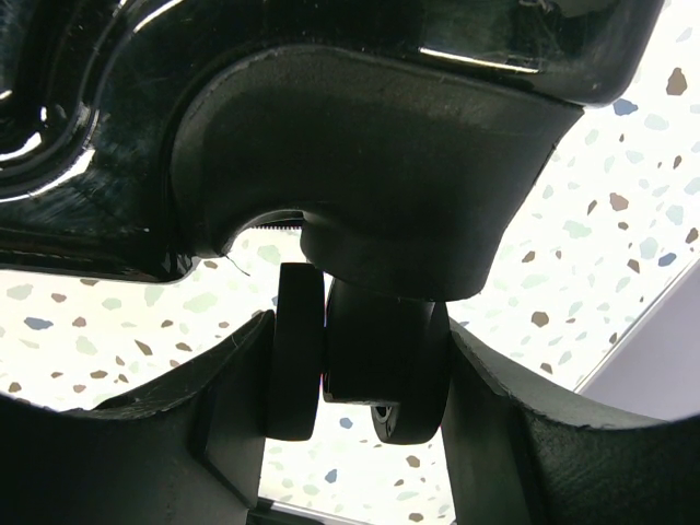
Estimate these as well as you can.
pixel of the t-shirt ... can't see any t-shirt
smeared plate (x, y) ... smeared plate not visible
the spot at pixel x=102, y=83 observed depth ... 3.0 in
